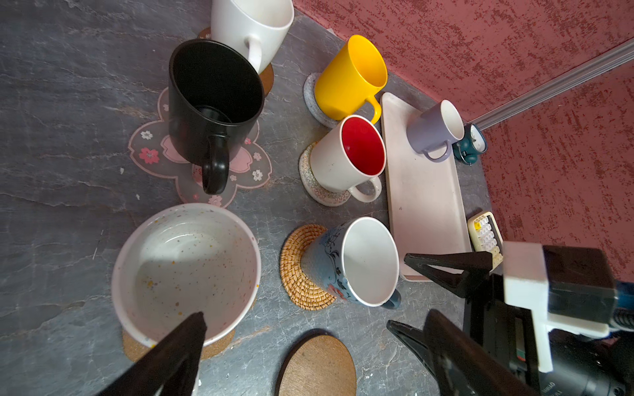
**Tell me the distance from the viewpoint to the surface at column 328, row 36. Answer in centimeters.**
46.6 cm

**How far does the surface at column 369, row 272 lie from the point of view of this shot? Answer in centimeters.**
27.2 cm

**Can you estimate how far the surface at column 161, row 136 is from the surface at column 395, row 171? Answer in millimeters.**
403 mm

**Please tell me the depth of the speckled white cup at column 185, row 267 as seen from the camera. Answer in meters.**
0.224 m

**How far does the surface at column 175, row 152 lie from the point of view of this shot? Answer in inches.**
10.1 in

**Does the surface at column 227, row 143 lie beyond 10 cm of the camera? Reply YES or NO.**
YES

